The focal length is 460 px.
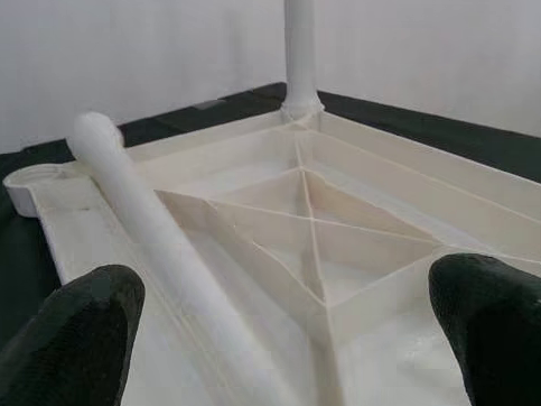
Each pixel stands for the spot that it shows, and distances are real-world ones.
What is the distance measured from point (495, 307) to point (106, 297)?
6.7cm

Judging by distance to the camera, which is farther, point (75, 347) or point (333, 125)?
point (333, 125)

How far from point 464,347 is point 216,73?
0.697m

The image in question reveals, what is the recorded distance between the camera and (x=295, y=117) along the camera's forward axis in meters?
0.557

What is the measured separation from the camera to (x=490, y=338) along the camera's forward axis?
0.252 ft

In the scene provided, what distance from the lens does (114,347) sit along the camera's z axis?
3.14 inches

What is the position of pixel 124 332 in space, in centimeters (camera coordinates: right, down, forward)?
(-2.8, 2.5, 8.6)

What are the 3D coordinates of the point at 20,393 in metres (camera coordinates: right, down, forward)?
(-0.034, 0.026, 0.059)

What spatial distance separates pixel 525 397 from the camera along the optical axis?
7.0cm

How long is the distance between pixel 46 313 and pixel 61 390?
0.050ft

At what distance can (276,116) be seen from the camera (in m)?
0.558

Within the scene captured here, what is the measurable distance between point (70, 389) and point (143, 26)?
2.181ft

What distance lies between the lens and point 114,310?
81 mm

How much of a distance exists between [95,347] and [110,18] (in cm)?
64.3

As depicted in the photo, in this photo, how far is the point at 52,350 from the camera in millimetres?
66

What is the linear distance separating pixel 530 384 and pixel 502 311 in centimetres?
1.2

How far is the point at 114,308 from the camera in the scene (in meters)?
0.081

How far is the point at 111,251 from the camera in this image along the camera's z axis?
28.8 cm

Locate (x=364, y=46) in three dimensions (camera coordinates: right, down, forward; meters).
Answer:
(0.169, -0.280, 0.839)
